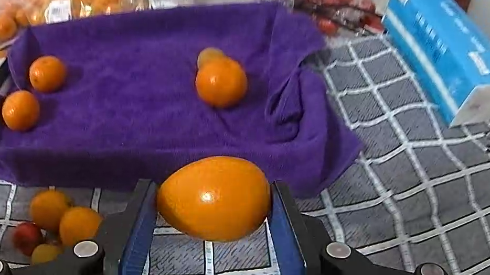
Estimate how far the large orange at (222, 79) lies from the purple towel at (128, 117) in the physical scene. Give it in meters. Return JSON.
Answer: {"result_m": 0.091}
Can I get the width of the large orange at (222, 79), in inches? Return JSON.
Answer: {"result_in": 1.6}
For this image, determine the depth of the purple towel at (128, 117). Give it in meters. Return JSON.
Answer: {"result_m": 0.283}
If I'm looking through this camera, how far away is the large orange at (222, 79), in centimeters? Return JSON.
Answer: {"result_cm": 26.0}
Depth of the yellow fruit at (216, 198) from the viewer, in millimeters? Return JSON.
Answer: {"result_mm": 106}
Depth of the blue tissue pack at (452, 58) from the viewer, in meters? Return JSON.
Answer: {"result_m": 0.223}
